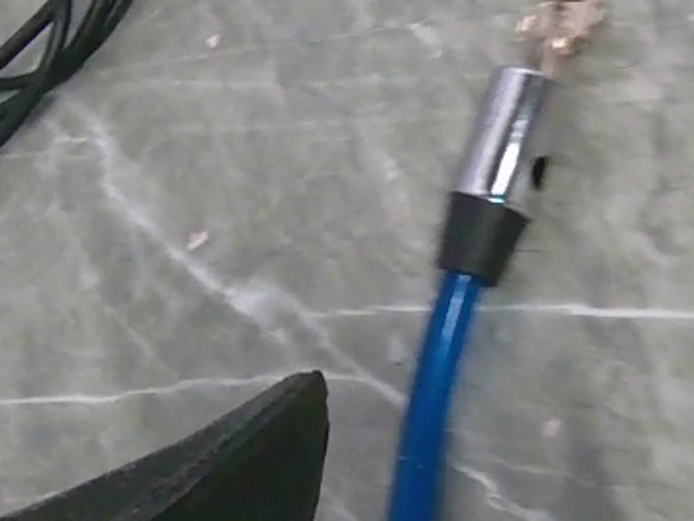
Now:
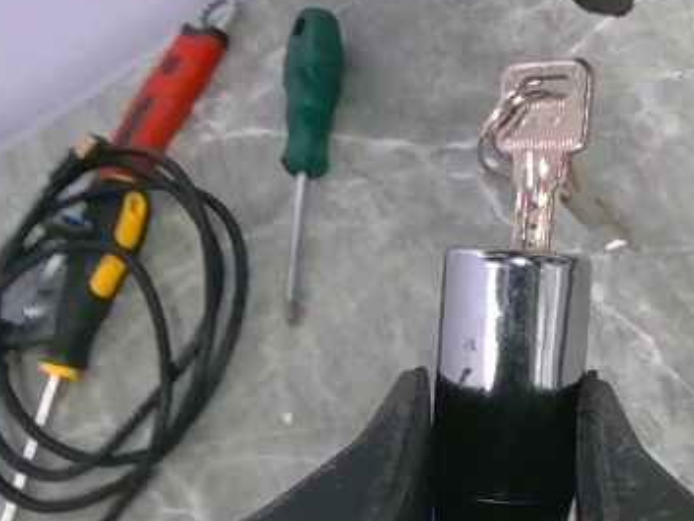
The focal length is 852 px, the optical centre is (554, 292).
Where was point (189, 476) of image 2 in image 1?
[92, 103]
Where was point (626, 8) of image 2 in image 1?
out of view
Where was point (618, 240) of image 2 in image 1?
out of view
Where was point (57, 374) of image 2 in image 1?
out of view
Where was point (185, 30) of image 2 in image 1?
out of view
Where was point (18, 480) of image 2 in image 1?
out of view
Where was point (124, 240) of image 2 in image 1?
out of view
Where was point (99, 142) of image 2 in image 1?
out of view
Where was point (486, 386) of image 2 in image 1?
moved
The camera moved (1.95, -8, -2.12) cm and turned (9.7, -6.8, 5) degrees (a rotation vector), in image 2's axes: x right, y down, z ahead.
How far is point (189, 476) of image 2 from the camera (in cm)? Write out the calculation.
Match in image 1: (92, 103)
Lens distortion: small
Without the rotation = (92, 103) rotated by (-9.7, 6.8, -5) degrees = (215, 290)
Shift in y = 290 - 476 = -186 px
Pixels from centre = 290 - 292 = -2 px
Depth = (focal length * move down - pixels from centre * move ahead) / shift = (852 * (-8) - (-2) * (-2.12)) / (-186) = (-6816 - 4.24) / (-186) = -6820.24 / (-186) = 36.7 cm
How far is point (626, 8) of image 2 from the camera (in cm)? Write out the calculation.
Match in image 1: out of view, so can't triangulate
Depth by eye ~ 16.6 cm
